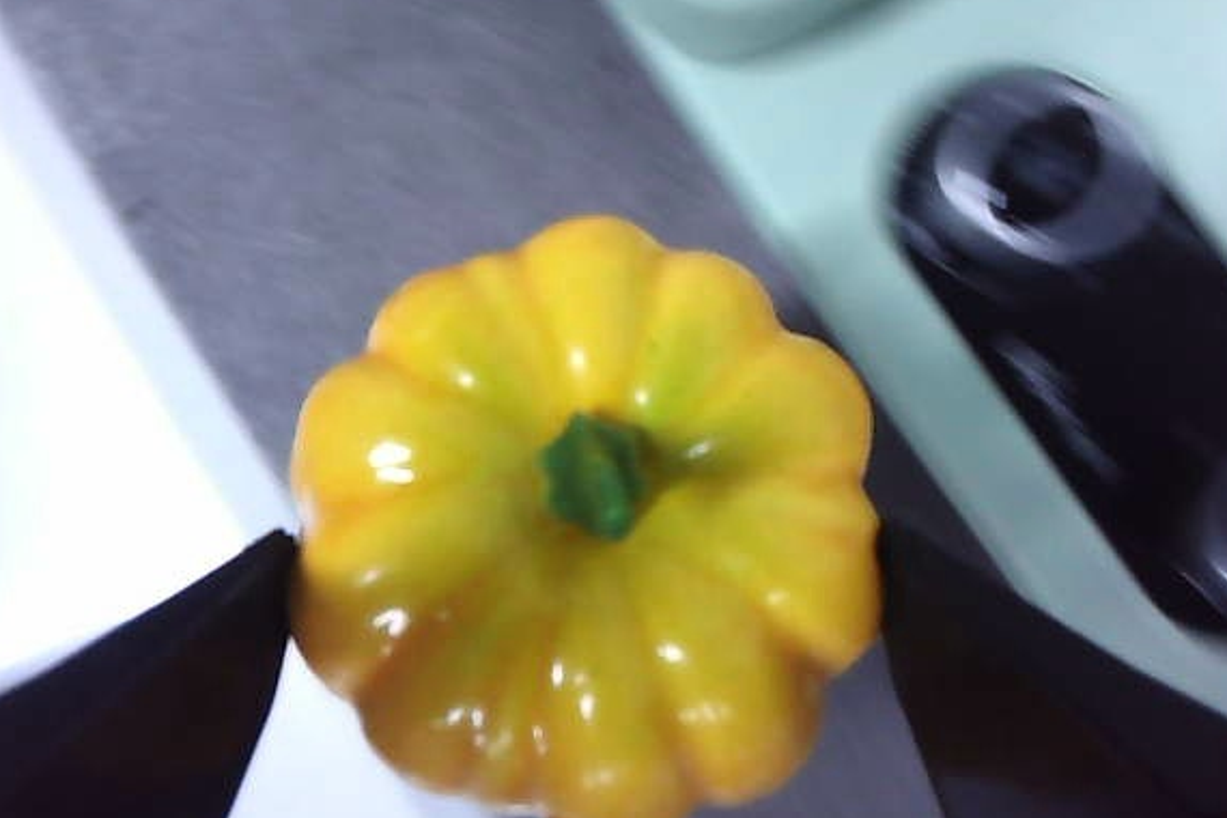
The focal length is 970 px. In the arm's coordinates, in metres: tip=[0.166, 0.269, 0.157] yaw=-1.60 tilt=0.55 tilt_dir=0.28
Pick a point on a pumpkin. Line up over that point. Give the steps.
Pumpkin: pixel (588, 513)
Going straight down, the gripper lands at: (591, 559)
Gap right in the image ≈ 0.003 m
Gap up in the image ≈ 0.006 m
Image right, in the arm's axes = (cos(yaw), sin(yaw)) = (cos(-1.60), sin(-1.60)) = (-0.029, -1.000)
Image up, in the arm's axes = (-sin(yaw), cos(yaw)) = (1.000, -0.029)
Move = gap right × image right + gap up × image up = 0.003 × (-0.029, -1.000) + 0.006 × (1.000, -0.029) = (0.006, -0.003) m
New position = tip + move = (0.166, 0.269) + (0.006, -0.003) = (0.172, 0.266) m
Distance to move = √(0.006² + (-0.003)²) = 0.007 m
Lined up before moving (within 0.02 m)? 0.007 < 0.02, so yes
